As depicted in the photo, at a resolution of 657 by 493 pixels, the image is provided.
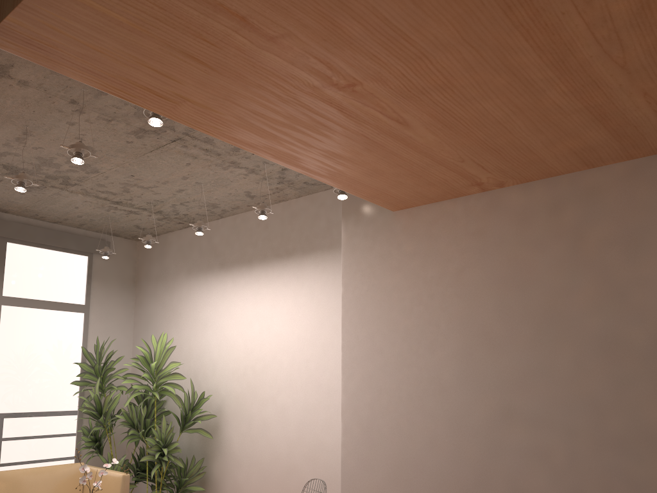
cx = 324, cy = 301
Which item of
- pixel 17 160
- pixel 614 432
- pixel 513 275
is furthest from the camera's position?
pixel 17 160

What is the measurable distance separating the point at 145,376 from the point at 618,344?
417cm

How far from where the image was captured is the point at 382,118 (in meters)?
2.53

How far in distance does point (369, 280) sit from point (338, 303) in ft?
3.65

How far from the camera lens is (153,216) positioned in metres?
6.22

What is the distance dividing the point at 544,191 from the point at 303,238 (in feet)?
8.67

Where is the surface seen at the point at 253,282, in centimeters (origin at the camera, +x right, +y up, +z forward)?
(-74, 19, 585)

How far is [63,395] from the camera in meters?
6.47

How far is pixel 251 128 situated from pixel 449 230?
1.55 m

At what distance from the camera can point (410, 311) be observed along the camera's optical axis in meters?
3.75

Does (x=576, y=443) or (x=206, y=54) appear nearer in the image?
(x=206, y=54)

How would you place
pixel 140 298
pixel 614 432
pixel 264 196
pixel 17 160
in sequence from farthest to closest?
pixel 140 298 > pixel 264 196 > pixel 17 160 > pixel 614 432

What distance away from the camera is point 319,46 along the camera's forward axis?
6.52 ft

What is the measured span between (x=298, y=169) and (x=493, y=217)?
4.04ft

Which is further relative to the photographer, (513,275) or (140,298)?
(140,298)

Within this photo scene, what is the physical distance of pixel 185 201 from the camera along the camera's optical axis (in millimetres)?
5690

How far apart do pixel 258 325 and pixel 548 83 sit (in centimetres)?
398

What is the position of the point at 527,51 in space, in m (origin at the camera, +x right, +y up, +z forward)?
(0.72, 0.88, 2.00)

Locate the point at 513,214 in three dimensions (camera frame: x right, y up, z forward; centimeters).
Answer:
(112, 52, 336)

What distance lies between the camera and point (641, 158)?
2.94 metres

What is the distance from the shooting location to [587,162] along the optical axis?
3017mm

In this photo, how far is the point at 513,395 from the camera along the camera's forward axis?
10.6 feet

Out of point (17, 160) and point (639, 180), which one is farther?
point (17, 160)
